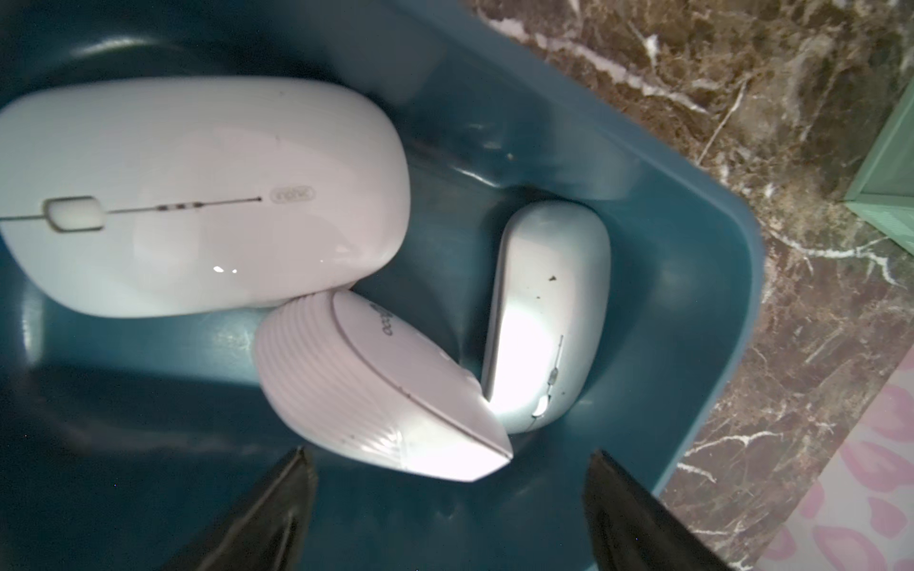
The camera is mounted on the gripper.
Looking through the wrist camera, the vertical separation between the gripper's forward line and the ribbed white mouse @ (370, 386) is 2.4 centimetres up.
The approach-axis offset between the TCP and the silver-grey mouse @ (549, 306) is 5.4 centimetres.
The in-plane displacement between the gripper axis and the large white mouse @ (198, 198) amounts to 6.3 centimetres left and 7.0 centimetres up.
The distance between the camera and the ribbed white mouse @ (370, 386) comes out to 9.0 centimetres.
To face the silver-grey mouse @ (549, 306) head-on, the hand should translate 4.3 centimetres right and 2.0 centimetres up.
